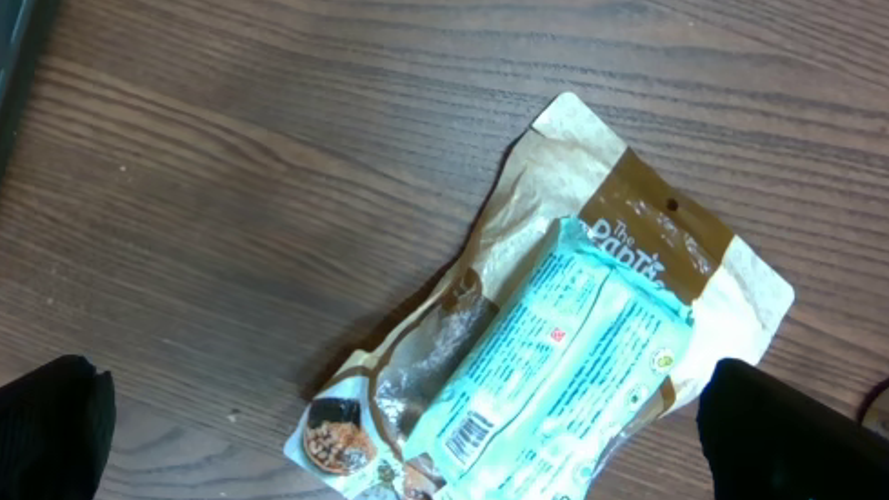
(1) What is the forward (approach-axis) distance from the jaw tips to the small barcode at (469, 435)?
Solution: 11.1cm
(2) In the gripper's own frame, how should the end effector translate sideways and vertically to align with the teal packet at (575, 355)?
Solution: 8.2cm right; 10.5cm down
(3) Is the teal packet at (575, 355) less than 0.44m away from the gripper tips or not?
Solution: Yes
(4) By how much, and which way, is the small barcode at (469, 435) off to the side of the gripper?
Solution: 3.7cm right
